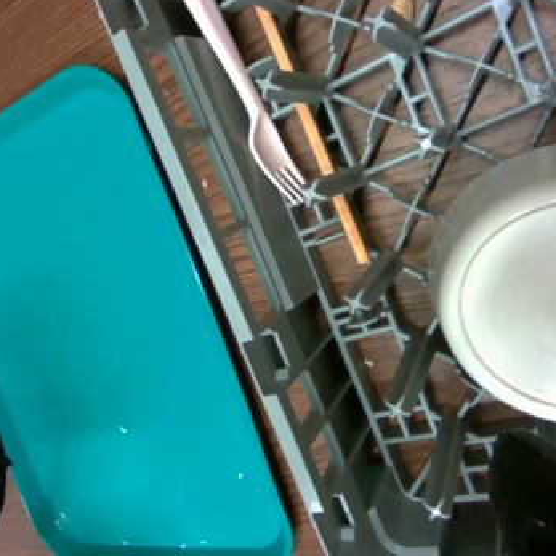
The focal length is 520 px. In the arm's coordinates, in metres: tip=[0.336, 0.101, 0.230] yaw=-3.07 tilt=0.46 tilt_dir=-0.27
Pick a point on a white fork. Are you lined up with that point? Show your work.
White fork: pixel (249, 98)
Where the gripper would land: (423, 227)
Gap right in the picture ≈ -0.097 m
Gap up in the picture ≈ 0.069 m
Picture right, in the arm's axes = (cos(yaw), sin(yaw)) = (cos(-3.07), sin(-3.07)) = (-0.997, -0.072)
Picture up, in the arm's axes = (-sin(yaw), cos(yaw)) = (0.072, -0.997)
Move = gap right × picture right + gap up × picture up = -0.097 × (-0.997, -0.072) + 0.069 × (0.072, -0.997) = (0.102, -0.062) m
Goal = tip + move = (0.336, 0.101) + (0.102, -0.062) = (0.438, 0.039) m
Distance to move = √(0.102² + (-0.062)²) = 0.119 m
Lined up (within 0.02 m)? 0.119 ≥ 0.02, so no
